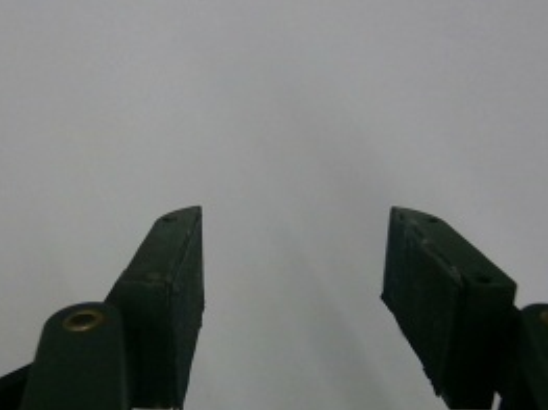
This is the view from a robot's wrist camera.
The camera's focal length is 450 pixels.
Is the point at x=80, y=221 set back farther from the camera than the point at x=476, y=84?
[A] Yes [B] No
-> B
Is the point at x=474, y=311 set back farther from the camera than the point at x=444, y=119?
[A] Yes [B] No
-> B
Is the point at x=521, y=371 set back farther from the camera than the point at x=207, y=165?
[A] Yes [B] No
-> B
Estimate depth: the point at x=194, y=123.
[A] 25 cm [B] 12 cm [C] 17 cm
-> A
Tell me how far it is between the point at x=474, y=311 and the point at x=476, y=84.
[A] 39 cm [B] 14 cm [C] 24 cm
-> C
